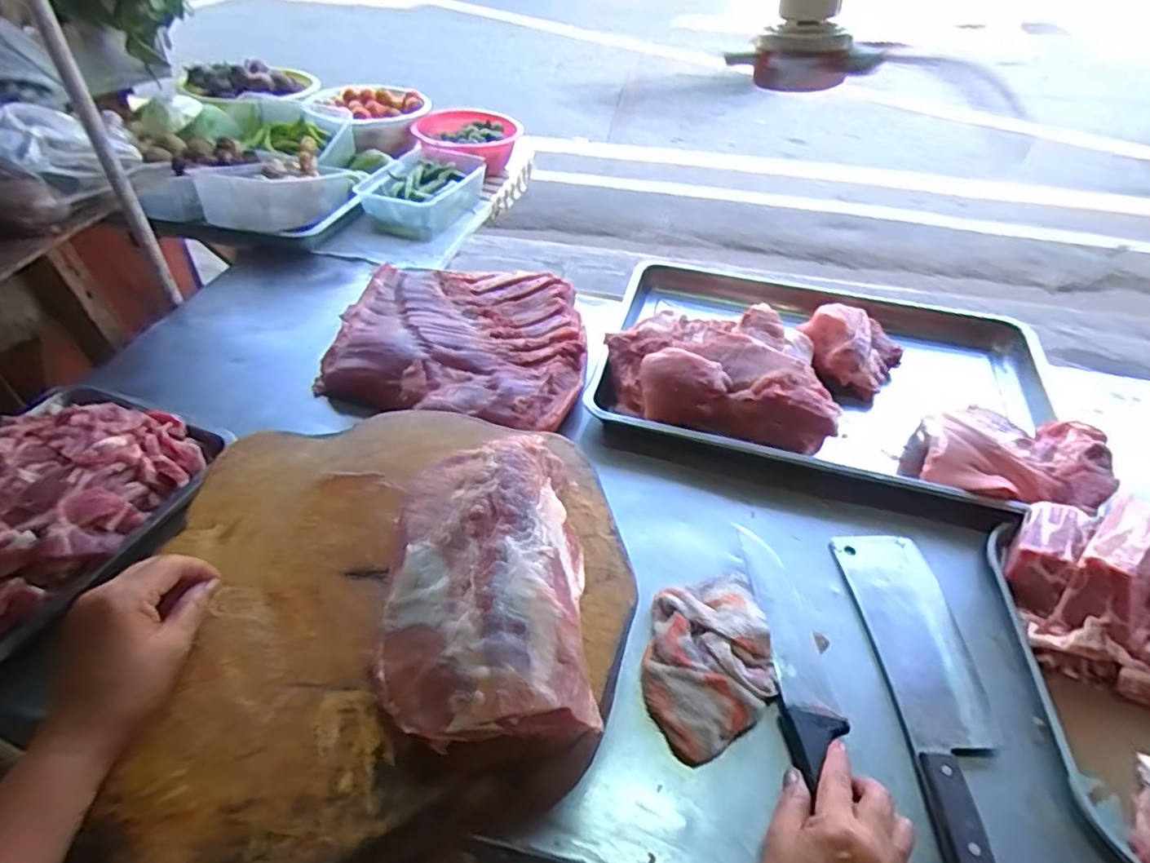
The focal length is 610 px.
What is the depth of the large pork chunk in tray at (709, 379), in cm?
78.8
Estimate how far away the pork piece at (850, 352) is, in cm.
84.0
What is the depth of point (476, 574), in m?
0.41
